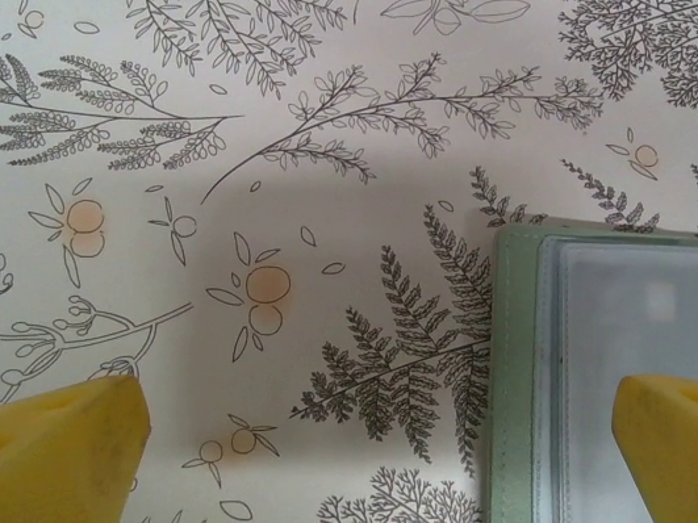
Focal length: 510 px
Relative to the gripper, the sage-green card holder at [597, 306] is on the right.
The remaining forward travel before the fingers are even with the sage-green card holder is 1.9 in.
